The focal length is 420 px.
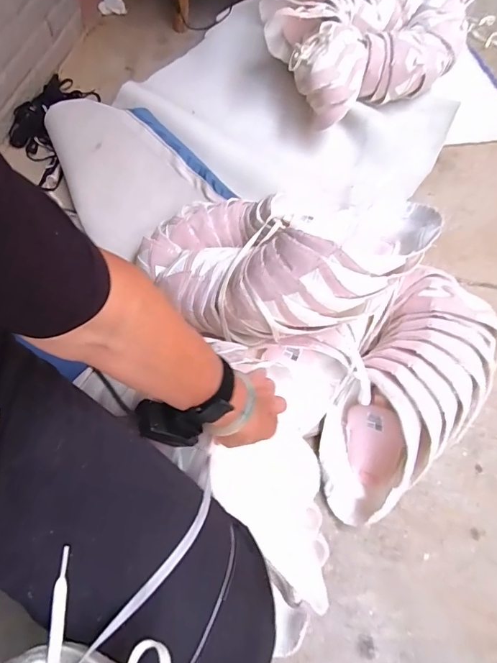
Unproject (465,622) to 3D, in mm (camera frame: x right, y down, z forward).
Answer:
(275, 380, 684)

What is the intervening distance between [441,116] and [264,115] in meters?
0.407

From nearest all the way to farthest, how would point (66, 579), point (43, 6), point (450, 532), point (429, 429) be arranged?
point (66, 579), point (429, 429), point (450, 532), point (43, 6)

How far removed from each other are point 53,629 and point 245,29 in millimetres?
1386

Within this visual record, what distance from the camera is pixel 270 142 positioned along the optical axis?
103.6 cm

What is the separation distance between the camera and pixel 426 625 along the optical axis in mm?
679

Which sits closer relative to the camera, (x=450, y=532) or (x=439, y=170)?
(x=450, y=532)

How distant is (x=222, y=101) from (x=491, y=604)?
112.8 cm

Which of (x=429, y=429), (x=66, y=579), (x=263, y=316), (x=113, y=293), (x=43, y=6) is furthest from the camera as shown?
(x=43, y=6)

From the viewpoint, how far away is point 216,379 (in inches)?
14.47

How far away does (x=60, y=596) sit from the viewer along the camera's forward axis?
0.976ft

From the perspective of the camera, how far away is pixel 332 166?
1.032 meters

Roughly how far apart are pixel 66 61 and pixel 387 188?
0.964 metres

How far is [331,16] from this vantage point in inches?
37.66

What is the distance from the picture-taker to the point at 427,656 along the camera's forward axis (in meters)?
0.666

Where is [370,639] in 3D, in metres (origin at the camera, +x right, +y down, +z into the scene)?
(0.149, 0.406, 0.664)

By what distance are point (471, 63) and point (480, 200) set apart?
0.533m

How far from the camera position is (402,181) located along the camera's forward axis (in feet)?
3.252

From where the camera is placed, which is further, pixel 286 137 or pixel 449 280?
pixel 286 137

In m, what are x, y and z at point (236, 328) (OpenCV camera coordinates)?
(-0.027, -0.012, 0.637)

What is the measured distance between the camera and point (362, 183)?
1.009 metres

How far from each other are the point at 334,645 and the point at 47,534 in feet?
1.672

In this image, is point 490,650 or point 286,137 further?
point 286,137
